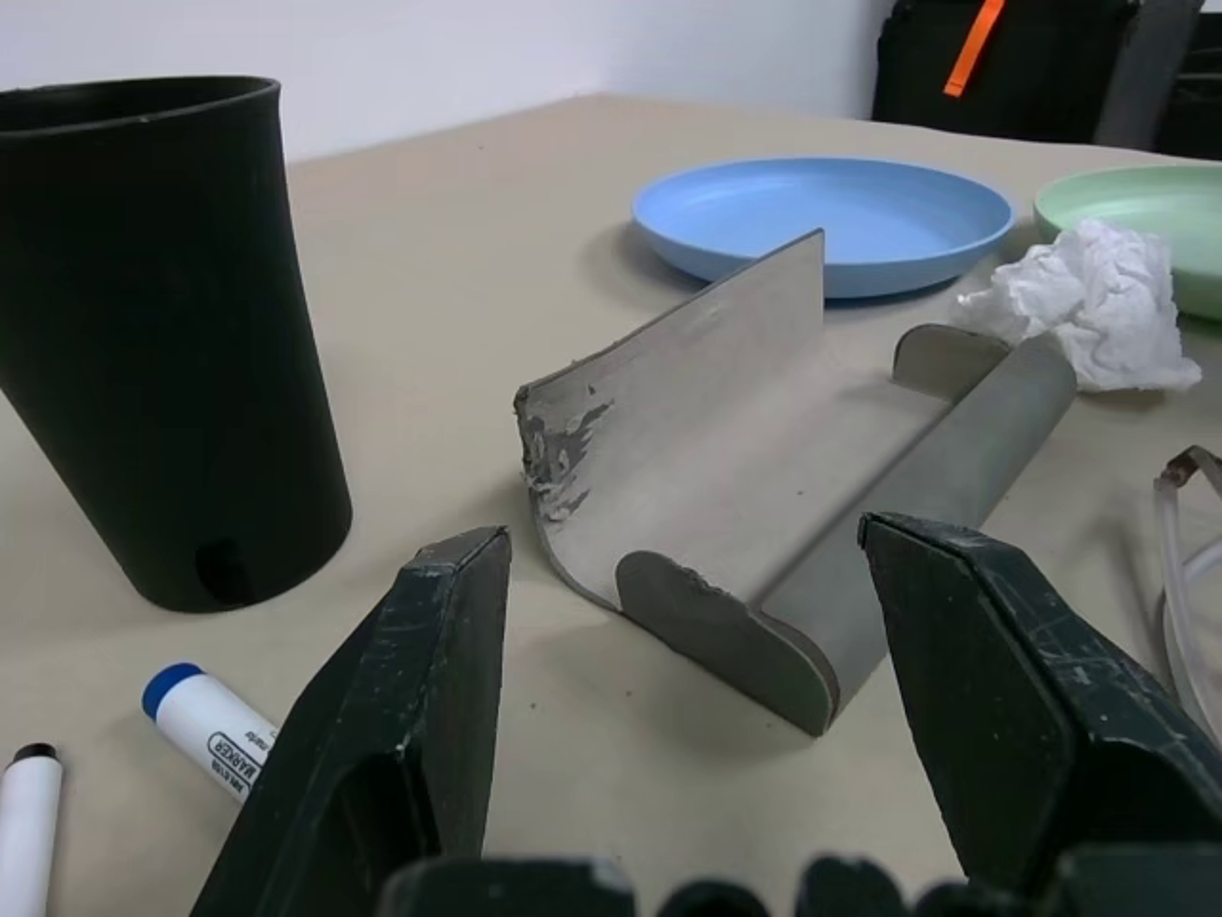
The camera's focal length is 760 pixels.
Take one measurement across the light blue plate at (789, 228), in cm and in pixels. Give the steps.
Real span ~ 16.8 cm
Opposite edges: (640, 228), (1009, 228)
Span in pixels = 1009 - 640 = 369 px
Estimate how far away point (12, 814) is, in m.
0.135
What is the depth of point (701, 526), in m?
0.201
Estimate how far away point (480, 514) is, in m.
0.207
